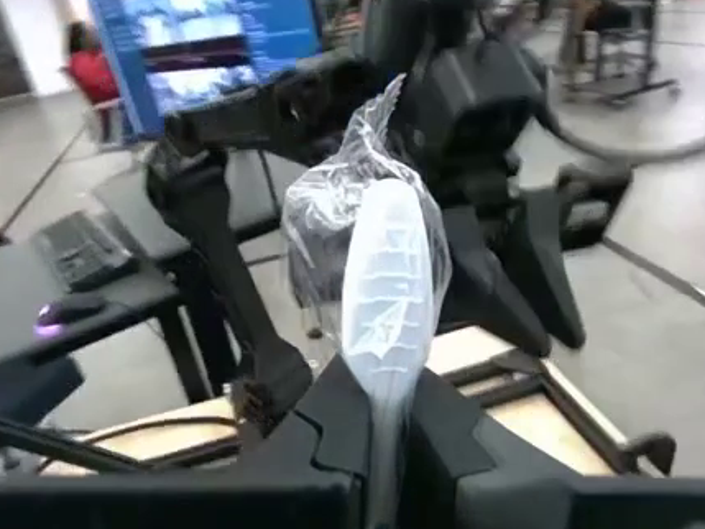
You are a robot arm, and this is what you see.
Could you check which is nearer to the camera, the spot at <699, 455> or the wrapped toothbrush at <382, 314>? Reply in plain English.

In the comparison between the spot at <699, 455> and the wrapped toothbrush at <382, 314>, the closer to the camera is the wrapped toothbrush at <382, 314>.

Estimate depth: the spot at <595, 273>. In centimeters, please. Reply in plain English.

In this image, the depth of the spot at <595, 273> is roughly 259.3 centimeters.

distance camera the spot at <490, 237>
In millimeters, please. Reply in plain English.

The range from the camera to the spot at <490, 237> is 280 millimeters.

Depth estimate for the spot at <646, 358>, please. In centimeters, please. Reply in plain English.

Along the camera's viewing axis, the spot at <646, 358> is 204.2 centimeters out.

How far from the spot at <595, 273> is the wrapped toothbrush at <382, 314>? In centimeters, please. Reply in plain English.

Measured point to point, the wrapped toothbrush at <382, 314> and the spot at <595, 273> are 275.8 centimeters apart.

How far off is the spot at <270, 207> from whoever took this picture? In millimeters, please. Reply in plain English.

The spot at <270, 207> is at a depth of 1135 millimeters.

